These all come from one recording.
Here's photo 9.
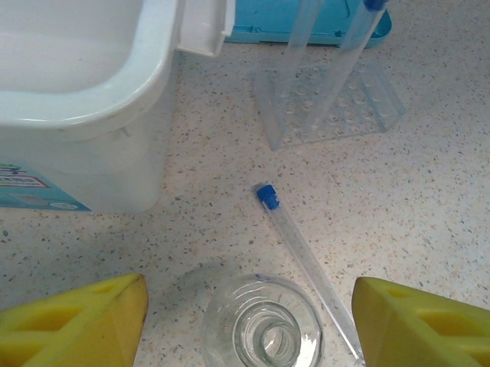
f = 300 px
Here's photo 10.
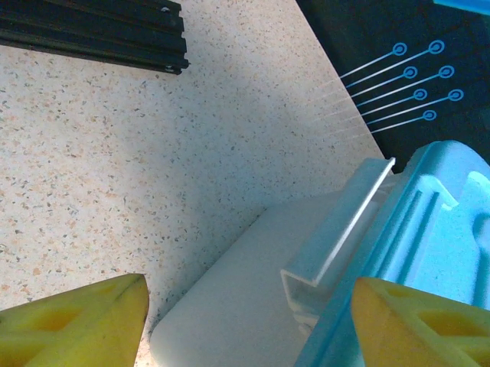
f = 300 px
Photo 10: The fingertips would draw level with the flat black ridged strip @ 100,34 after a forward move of 7.3 inches.
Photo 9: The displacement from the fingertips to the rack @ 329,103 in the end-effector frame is 2.7 inches right, 0.7 inches up and 7.6 inches forward.
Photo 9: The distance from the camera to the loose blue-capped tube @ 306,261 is 9.7 inches.
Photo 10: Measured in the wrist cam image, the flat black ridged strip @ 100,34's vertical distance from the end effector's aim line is 2.8 inches up.
